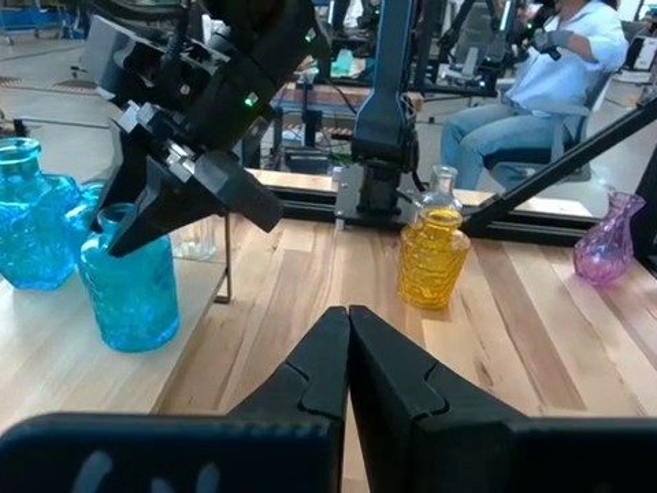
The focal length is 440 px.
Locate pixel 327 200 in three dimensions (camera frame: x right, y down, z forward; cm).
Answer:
(-0.2, -7.1, 69.5)

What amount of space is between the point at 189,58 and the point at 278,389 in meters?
0.249

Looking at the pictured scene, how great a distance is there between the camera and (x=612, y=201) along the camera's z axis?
1.757ft

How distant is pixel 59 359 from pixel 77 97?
497.6 cm

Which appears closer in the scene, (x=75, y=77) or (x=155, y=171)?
(x=155, y=171)

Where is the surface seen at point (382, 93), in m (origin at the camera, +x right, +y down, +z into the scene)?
(0.067, -0.191, 0.558)

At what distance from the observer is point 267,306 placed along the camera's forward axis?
1.561ft

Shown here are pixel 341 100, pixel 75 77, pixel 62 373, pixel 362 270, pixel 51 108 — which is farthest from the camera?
pixel 75 77

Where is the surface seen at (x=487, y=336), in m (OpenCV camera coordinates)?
(0.163, 0.092, 0.460)

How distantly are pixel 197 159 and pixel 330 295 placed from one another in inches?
10.54

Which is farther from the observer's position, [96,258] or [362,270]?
[362,270]

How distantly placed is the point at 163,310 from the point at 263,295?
16.5cm

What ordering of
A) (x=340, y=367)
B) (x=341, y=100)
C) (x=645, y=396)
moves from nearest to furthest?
(x=340, y=367) < (x=645, y=396) < (x=341, y=100)

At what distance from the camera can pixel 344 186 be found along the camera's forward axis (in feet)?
2.269

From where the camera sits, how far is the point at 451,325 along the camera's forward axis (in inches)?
18.55

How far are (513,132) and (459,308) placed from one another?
1.491m

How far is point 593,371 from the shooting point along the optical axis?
42.9 centimetres

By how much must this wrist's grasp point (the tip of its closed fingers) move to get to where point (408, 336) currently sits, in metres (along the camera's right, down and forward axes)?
(0.075, 0.071, 0.343)

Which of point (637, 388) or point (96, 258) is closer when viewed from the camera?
point (96, 258)

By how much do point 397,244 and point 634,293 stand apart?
0.294 metres

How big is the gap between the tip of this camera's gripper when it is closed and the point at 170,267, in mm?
260

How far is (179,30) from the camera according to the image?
0.245 metres

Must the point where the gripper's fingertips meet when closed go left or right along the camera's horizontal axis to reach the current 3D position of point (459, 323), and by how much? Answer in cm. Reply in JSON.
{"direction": "right", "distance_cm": 13.2}

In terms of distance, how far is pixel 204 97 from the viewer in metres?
0.272

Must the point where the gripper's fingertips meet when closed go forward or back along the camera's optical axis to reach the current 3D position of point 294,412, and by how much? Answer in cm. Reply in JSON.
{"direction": "back", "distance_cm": 5.3}

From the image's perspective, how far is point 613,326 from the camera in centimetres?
49.2

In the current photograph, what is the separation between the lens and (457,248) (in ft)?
1.540
